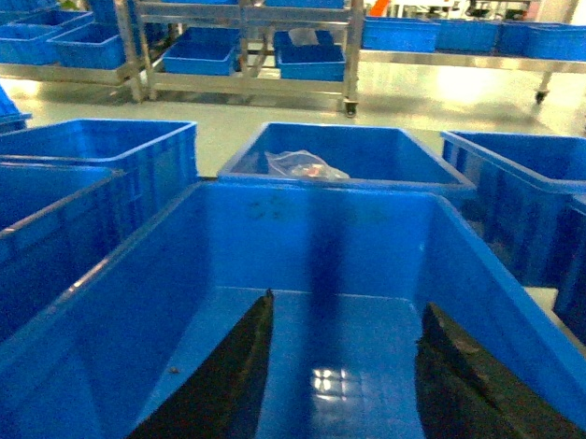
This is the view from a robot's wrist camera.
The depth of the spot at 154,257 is 0.36 m.
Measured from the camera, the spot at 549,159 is 0.88 m away.
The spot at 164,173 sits 0.74 m from the camera.
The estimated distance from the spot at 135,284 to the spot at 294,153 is 0.49 m.
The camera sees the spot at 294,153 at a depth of 0.76 m.
